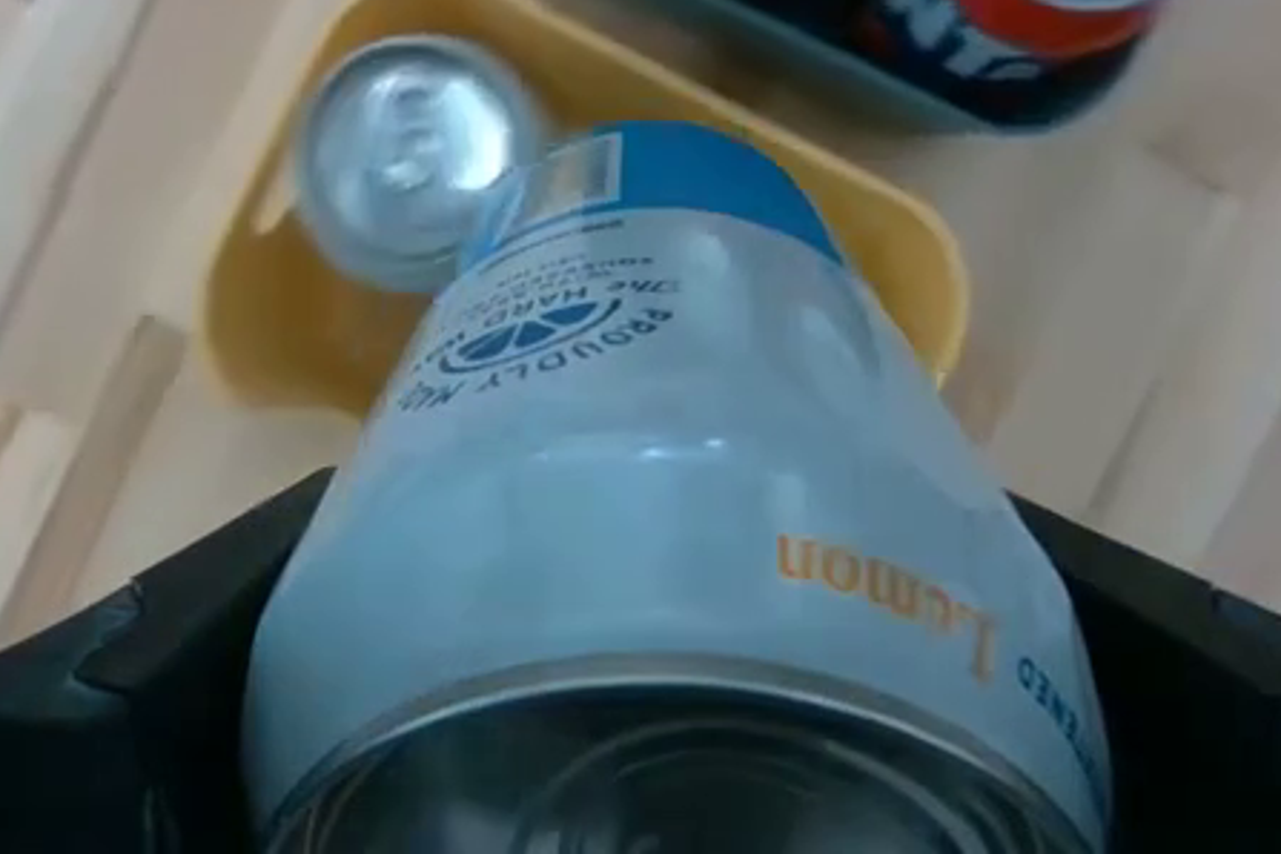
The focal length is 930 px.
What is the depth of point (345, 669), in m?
0.063
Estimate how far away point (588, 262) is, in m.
0.093
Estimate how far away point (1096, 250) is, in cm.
34.0
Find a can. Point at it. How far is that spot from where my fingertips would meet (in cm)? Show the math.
Where the fingertips would meet: pixel (641, 509), depth ≈ 11.0 cm
Can: pixel (422, 127), depth ≈ 22.2 cm
Forward = object depth - fingertip depth = 22.2 - 11.0 = 11.2 cm
Right of the fingertips ≈ -4.2 cm
Down from the fingertips ≈ -7.2 cm
Total distance = sqrt(forward^2 + right^2 + down^2) = sqrt(11.2^2 + (-4.2)^2 + (-7.2)^2) = 14.0 cm
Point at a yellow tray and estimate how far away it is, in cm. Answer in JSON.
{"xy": [308, 333], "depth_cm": 32.9}
